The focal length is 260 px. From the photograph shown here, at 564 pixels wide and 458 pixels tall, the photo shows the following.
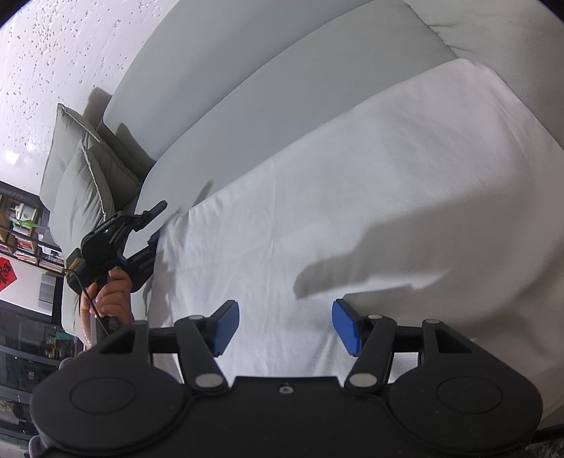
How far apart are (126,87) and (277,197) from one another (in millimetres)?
663

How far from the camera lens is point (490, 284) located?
0.116 meters

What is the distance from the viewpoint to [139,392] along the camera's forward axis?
0.046 meters

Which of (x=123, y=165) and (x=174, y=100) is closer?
(x=174, y=100)

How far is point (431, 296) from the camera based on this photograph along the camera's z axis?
14.2cm

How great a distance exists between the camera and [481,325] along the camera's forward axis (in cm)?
11.3

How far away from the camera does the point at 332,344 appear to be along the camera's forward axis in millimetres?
175

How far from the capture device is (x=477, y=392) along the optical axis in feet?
0.140

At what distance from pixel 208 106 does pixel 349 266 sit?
57.4cm

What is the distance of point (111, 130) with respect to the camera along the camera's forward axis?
687 mm

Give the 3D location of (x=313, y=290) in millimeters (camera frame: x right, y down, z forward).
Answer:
(21, 39, 207)

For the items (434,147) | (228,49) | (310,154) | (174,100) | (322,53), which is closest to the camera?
(434,147)

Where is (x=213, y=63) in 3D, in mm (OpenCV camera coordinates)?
(-169, -405, 473)

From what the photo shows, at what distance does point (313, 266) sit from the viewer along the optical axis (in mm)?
215

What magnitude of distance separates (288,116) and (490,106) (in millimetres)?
248

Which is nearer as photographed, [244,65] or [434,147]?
[434,147]

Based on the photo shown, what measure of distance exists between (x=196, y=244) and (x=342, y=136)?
0.778 feet

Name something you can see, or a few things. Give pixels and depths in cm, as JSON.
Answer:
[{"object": "large white garment", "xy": [352, 197], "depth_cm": 21.2}, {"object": "grey sofa seat", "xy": [282, 102], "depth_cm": 33.9}]
